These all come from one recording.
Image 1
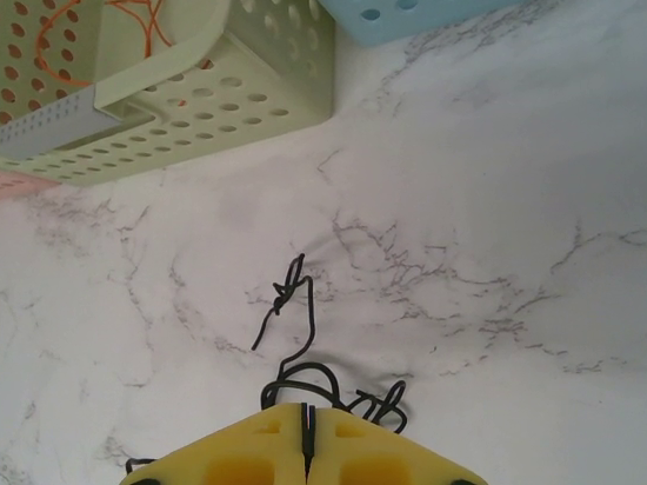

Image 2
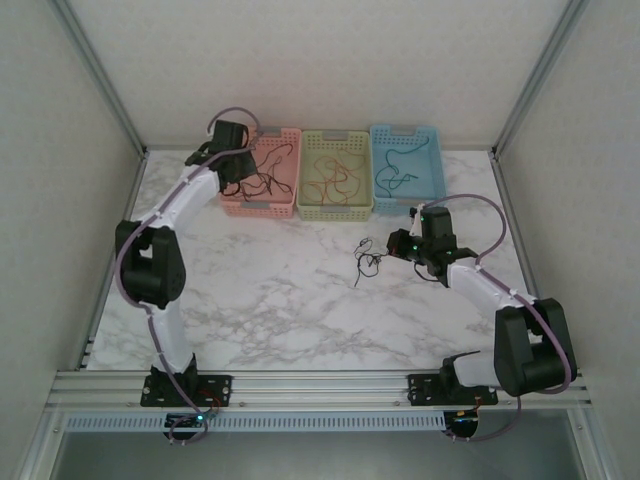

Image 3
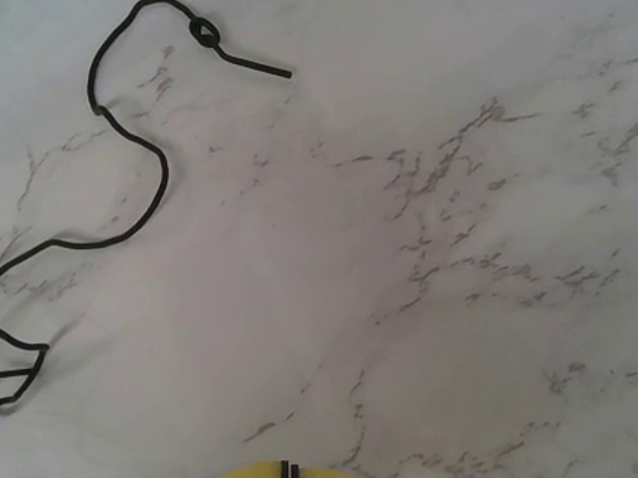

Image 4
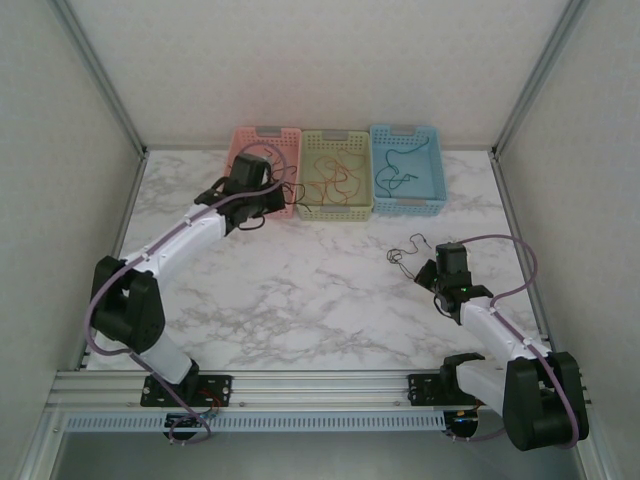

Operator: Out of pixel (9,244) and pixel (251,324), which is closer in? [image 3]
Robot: pixel (251,324)
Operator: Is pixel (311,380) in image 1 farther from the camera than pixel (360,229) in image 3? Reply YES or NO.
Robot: YES
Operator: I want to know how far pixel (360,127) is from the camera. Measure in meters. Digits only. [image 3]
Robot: 0.149
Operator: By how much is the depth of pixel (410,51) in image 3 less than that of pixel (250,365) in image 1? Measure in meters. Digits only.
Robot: 0.062
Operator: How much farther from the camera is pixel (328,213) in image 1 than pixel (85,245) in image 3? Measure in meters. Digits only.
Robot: 0.043
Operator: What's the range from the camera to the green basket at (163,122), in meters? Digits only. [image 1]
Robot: 0.202
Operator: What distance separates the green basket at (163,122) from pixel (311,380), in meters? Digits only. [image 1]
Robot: 0.129
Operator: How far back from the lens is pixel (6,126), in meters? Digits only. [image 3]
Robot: 0.183
